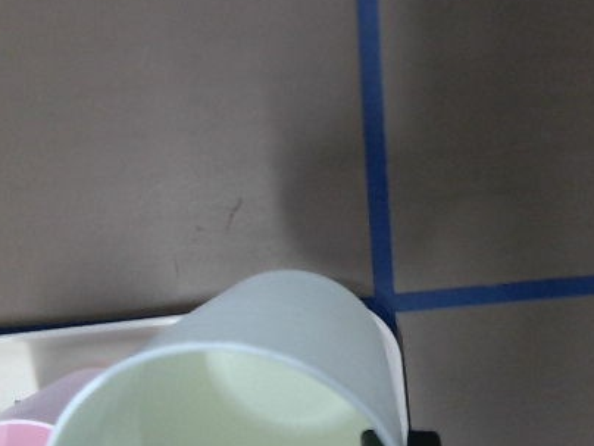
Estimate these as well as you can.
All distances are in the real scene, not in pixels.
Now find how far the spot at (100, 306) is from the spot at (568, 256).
Estimated: 22.7 centimeters.

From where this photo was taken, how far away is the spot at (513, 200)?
31.5 centimeters from the camera.

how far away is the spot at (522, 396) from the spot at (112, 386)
22.9 centimeters or so.

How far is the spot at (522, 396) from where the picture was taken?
It's roughly 33.0 centimeters from the lens.

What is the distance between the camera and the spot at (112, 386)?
It's 17.0 centimeters away.

